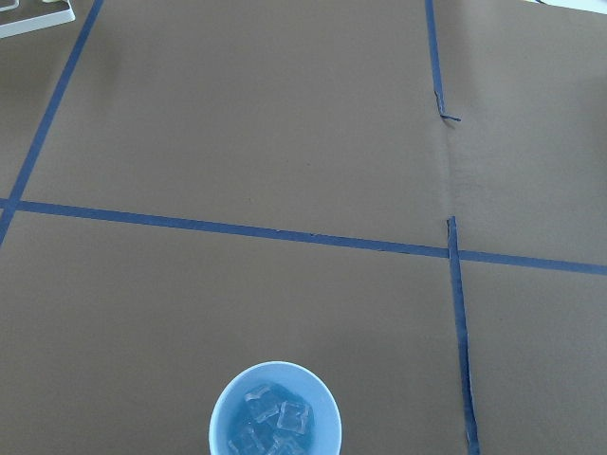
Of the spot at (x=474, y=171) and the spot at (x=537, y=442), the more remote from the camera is the spot at (x=474, y=171).
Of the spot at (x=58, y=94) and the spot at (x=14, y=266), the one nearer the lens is the spot at (x=14, y=266).
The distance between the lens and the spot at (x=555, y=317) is 15.8 inches.
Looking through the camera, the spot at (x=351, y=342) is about 14.5 inches away.
